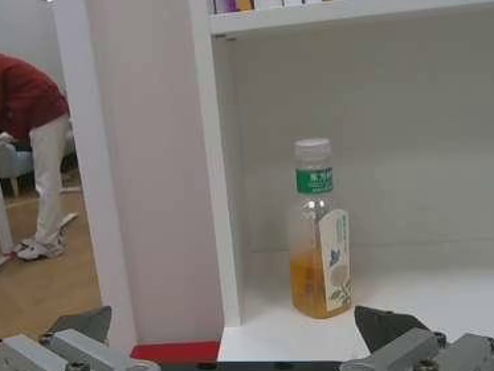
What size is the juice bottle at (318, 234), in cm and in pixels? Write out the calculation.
Actual size ≈ 20.3 cm
Endpoints: (315, 139), (321, 316)
Size in the image = √((321 - 315)² + (316 - 139)²) = 177 px
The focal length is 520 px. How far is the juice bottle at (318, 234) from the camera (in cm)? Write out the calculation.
Distance from the camera = focal length × actual size / size in the image = 520 × 20.3 / 177 = 59.6 cm
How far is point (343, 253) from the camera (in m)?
0.591
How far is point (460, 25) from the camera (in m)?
0.704
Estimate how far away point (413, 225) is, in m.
0.786
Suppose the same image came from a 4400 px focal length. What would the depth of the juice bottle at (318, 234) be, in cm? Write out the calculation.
Distance from the camera = focal length × actual size / size in the image = 4400 × 20.3 / 177 = 504.6 cm
